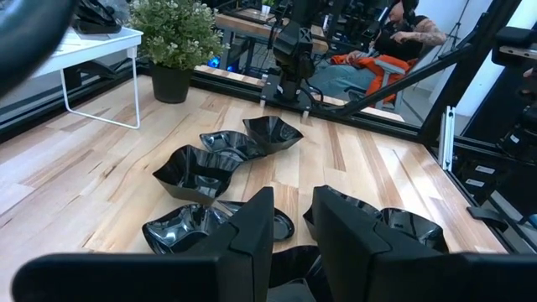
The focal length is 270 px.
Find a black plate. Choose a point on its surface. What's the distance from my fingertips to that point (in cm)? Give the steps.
Where the fingertips would meet: at (295, 201), depth ~ 11.0 cm
Black plate: at (195, 174), depth ~ 38.2 cm
Ahead = object depth - fingertip depth = 38.2 - 11.0 = 27.2 cm
Right of the fingertips ~ -11.6 cm
Down from the fingertips ~ 1.1 cm
Distance = sqrt(ahead**2 + right**2 + down**2) = sqrt(27.2**2 + (-11.6)**2 + 1.1**2) = 29.6 cm
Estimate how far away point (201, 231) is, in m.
0.28
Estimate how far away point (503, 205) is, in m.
2.05
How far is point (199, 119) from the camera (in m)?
0.53
